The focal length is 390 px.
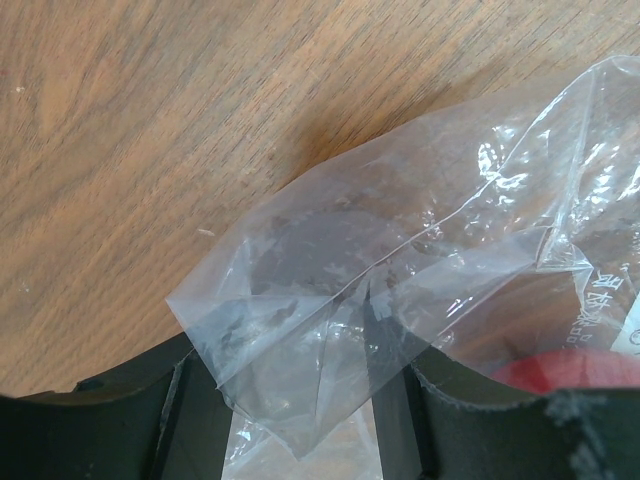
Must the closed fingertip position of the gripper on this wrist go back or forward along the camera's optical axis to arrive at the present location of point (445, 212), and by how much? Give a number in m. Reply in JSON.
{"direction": "back", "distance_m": 0.021}

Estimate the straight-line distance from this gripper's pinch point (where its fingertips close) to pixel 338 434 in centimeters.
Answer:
7.4

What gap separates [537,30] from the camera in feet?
0.346

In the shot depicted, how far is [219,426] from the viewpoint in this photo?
4.26 inches

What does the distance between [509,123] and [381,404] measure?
0.089m

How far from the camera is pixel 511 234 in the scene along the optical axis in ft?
0.415

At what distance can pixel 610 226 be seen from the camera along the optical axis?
0.122 metres

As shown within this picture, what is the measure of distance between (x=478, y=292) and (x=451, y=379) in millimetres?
65

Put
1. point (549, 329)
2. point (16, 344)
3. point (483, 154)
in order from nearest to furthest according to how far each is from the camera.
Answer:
point (483, 154)
point (549, 329)
point (16, 344)

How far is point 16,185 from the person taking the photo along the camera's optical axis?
149 mm

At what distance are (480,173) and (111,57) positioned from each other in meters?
0.123

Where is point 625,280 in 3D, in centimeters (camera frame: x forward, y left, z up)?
(12.9, -10.0, -1.3)

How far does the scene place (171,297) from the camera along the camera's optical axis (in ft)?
0.517

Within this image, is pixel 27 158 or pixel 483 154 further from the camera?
pixel 27 158

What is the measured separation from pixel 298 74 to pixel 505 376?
128 millimetres

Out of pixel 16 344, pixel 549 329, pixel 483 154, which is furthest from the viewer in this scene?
pixel 16 344

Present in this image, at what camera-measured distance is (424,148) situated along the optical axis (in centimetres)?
12.0

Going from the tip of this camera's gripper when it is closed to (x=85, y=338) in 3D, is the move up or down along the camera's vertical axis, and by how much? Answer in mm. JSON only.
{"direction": "down", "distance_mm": 20}

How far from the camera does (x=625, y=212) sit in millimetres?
120

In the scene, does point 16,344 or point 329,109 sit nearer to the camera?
point 329,109

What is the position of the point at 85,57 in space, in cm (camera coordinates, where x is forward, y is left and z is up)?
(12.5, 7.8, 6.0)

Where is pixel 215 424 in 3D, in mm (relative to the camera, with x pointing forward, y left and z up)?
(105, 30, -49)

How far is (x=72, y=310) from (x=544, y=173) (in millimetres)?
195

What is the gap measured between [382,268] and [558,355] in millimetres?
71

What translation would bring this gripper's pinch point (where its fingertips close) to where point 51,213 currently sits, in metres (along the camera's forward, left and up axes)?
(0.004, 0.101, 0.036)

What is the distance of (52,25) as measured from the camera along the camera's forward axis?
12.3 cm
